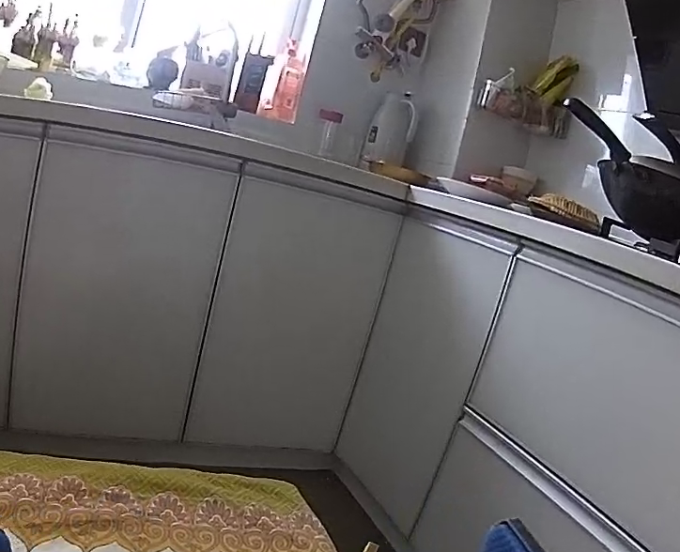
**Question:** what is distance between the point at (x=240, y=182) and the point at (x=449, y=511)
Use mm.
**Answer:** 774 millimeters

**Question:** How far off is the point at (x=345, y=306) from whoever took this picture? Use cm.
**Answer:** 135.1 centimeters

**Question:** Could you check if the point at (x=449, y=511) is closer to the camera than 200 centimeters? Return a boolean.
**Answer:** True

